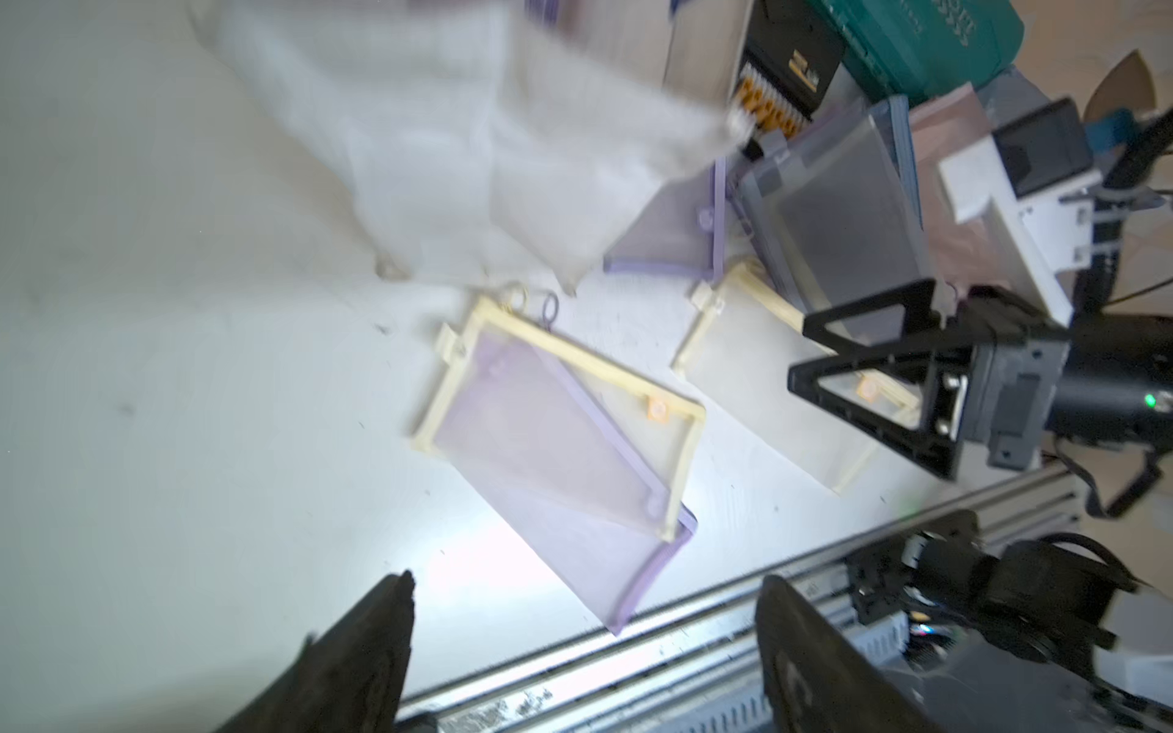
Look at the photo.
Measured end to end, the cream-trimmed pencil pouch is approximately 9 inches.
